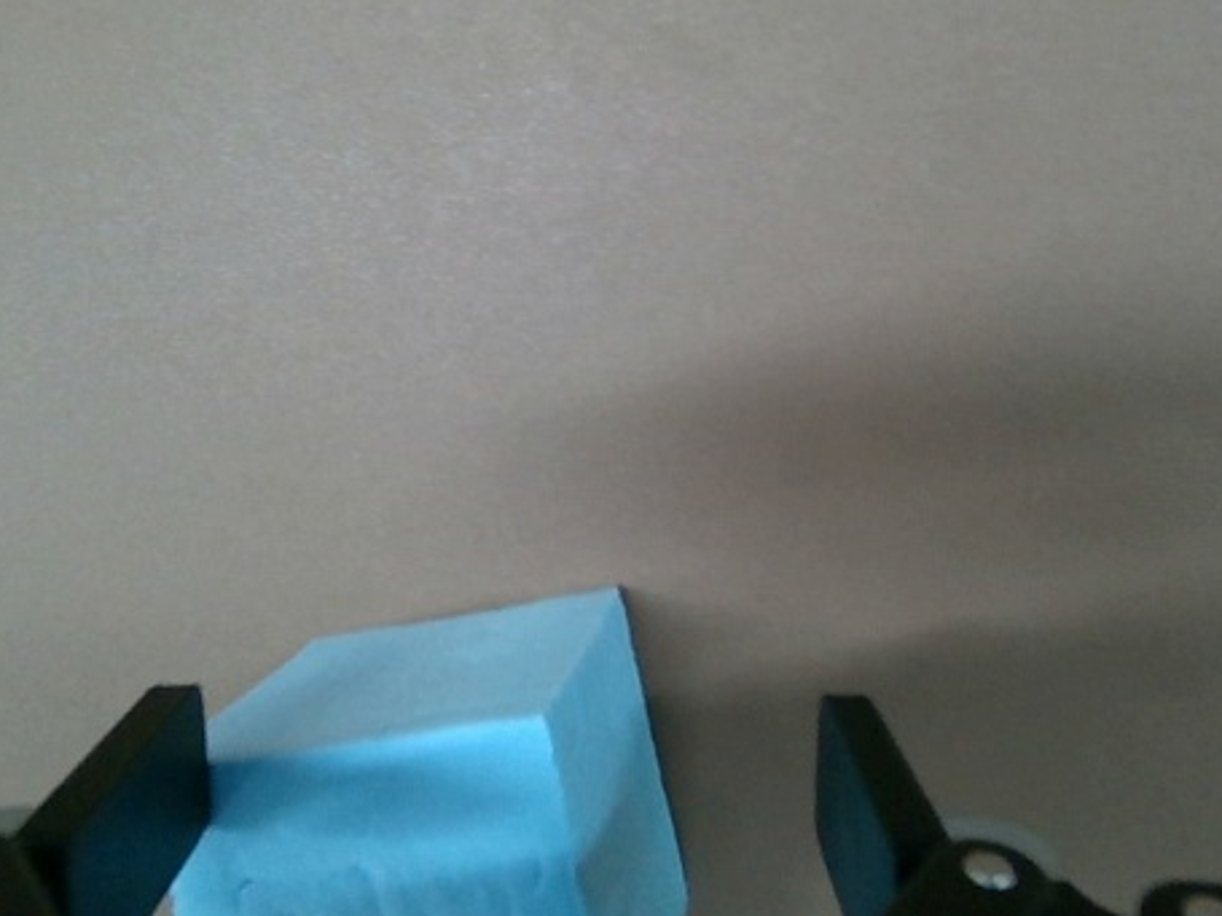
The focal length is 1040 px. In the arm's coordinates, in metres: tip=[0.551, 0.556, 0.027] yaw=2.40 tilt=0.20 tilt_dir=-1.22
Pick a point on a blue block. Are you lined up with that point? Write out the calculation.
Blue block: pixel (439, 791)
Going straight down, the gripper lands at: (523, 715)
Offset right in the image: about -0.003 m
Offset up in the image: about 0.002 m
Image right, in the arm's axes = (cos(yaw), sin(yaw)) = (cos(2.40), sin(2.40)) = (-0.737, 0.675)
Image up, in the arm's axes = (-sin(yaw), cos(yaw)) = (-0.675, -0.737)
Move = offset right * image right + offset up * image up = -0.003 * (-0.737, 0.675) + 0.002 * (-0.675, -0.737) = (0.001, -0.003) m
Goal = tip + move = (0.551, 0.556) + (0.001, -0.003) = (0.552, 0.553) m
Length of the move = sqrt(0.001^2 + (-0.003)^2) = 0.003 m
Lined up (within 0.02 m)? 0.003 < 0.02, so yes
